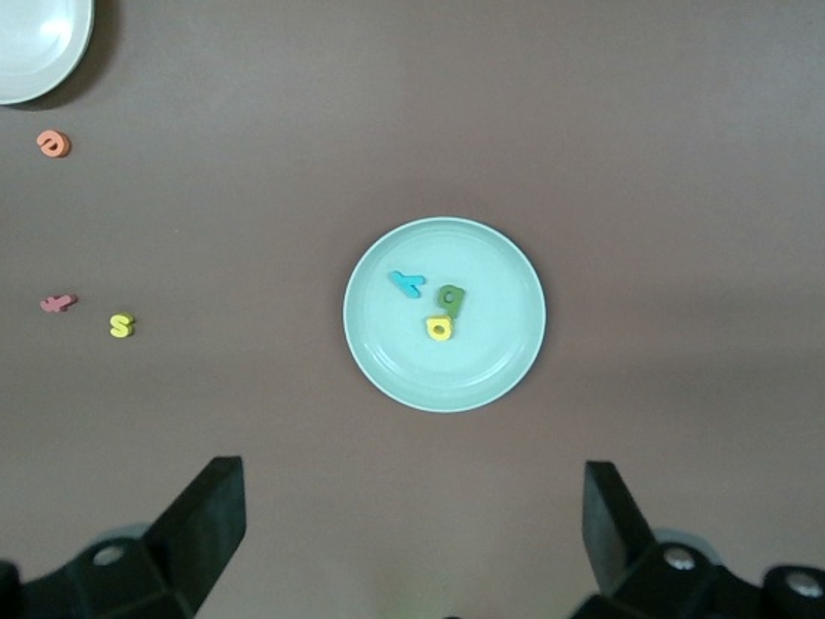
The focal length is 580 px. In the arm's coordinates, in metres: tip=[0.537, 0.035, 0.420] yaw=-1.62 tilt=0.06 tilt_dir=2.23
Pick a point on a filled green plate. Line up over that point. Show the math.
Filled green plate: at (491, 351)
Going straight down, the gripper lands at: (461, 258)
Error right in the image ~ 0.030 m
Error up in the image ~ -0.096 m
Image right, in the arm's axes = (cos(yaw), sin(yaw)) = (cos(-1.62), sin(-1.62)) = (-0.049, -0.999)
Image up, in the arm's axes = (-sin(yaw), cos(yaw)) = (0.999, -0.049)
Move = error right * image right + error up * image up = 0.030 * (-0.049, -0.999) + (-0.096) * (0.999, -0.049) = (-0.097, -0.025) m
Target = tip + move = (0.537, 0.035) + (-0.097, -0.025) = (0.440, 0.010) m
Distance to move = sqrt((-0.097)**2 + (-0.025)**2) = 0.100 m
Lined up already (within 0.02 m)? 0.100 >= 0.02, so no
